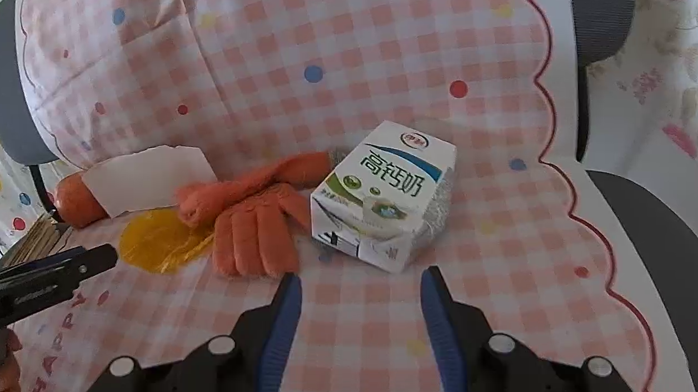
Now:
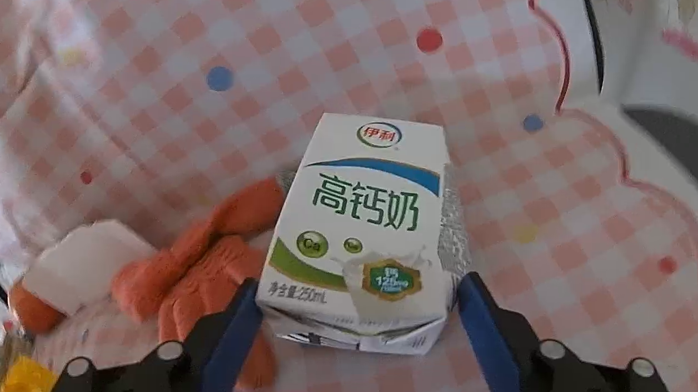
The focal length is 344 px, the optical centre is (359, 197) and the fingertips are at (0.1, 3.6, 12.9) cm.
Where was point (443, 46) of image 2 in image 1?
[466, 95]
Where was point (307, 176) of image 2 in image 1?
[362, 149]
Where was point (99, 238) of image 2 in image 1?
[174, 159]
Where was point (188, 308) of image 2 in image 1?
[243, 220]
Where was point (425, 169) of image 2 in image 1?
[435, 166]
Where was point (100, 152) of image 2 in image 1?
[202, 94]
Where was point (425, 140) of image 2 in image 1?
[442, 152]
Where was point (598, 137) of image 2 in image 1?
[560, 184]
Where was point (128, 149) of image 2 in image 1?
[226, 99]
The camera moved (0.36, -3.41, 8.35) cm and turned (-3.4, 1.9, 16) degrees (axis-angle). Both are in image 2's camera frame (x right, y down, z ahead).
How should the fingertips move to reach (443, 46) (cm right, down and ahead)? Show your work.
Same point in image 1: (466, 95)
Lens distortion: noticeable, but triangulation still works here
With the camera's turn undone = (466, 95) rotated by (3.4, -1.9, -16) degrees = (421, 49)
Shift in x = 421 - 443 = -22 px
Pixels from centre = 421 - 359 = 62 px
Depth = (focal length * move right - pixels from centre * move ahead) / shift = (344 * 0.36 - 62 * 8.35) / (-22) = (123.84 - 517.7) / (-22) = -393.86 / (-22) = 17.9 cm
Right of the camera ~ 4.8 cm
Down from the camera ~ -8.7 cm
Offset = (right, down, depth) - fingertips = (4.8, -8.7, 17.9) - (0.1, 3.6, 12.9) = (4.7, -12.3, 5.0) cm
Between the fingers? no
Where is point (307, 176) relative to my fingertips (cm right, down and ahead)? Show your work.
Same point in image 1: (362, 149)
Lens distortion: small
With the camera's turn undone = (362, 149) rotated by (3.4, -1.9, -16) degrees = (334, 131)
Shift in y = 131 - 176 = -45 px
Pixels from centre = 131 - 197 = -66 px
Depth = (focal length * move down - pixels from centre * move ahead) / shift = (344 * (-3.41) - (-66) * 8.35) / (-45) = (-1173.04 - (-551.1)) / (-45) = -621.94 / (-45) = 13.8 cm
Right of the camera = (x - centre x) * depth / focal length = (307 - 359) * 13.8 / 344 = -2.1 cm
Down from the camera = (y - centre y) * depth / focal length = (176 - 197) * 13.8 / 344 = -0.8 cm
Offset = (right, down, depth) - fingertips = (-2.1, -0.8, 13.8) - (0.1, 3.6, 12.9) = (-2.2, -4.4, 0.9) cm
Between the fingers? no
